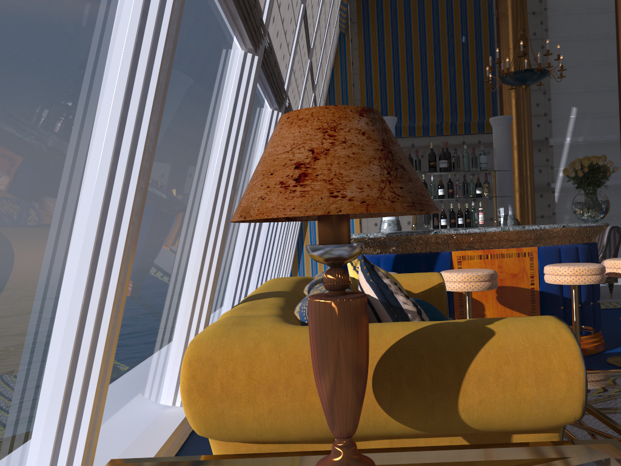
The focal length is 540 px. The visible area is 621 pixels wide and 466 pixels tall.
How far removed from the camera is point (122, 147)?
1675mm

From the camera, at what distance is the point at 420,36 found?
10508 mm

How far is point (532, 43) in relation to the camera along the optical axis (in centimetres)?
1063

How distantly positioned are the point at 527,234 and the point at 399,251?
0.98 m

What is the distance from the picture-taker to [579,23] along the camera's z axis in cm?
1045

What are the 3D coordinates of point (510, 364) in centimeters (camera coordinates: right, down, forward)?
(45, 30, 128)

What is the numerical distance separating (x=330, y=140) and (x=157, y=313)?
20012 mm

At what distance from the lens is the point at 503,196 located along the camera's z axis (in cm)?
555

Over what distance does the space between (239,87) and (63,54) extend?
19.6 meters

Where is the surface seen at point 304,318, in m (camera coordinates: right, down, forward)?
(-0.05, 0.24, 1.62)

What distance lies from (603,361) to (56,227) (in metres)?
18.2

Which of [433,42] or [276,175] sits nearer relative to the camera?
[276,175]

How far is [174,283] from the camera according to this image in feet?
65.4

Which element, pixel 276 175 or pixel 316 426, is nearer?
pixel 276 175

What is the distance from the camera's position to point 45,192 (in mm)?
18339

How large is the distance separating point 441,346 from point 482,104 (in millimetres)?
10042

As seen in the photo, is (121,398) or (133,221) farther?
(121,398)

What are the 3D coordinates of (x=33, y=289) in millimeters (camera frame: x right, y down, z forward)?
(-9691, 1709, 18037)

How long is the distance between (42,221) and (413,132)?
13679mm

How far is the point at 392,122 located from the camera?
5.30 metres

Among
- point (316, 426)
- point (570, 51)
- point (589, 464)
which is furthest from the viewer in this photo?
point (570, 51)

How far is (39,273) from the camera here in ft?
59.4

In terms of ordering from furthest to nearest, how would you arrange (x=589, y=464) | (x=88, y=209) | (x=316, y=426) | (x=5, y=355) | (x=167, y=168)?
(x=167, y=168) > (x=5, y=355) > (x=589, y=464) > (x=88, y=209) > (x=316, y=426)
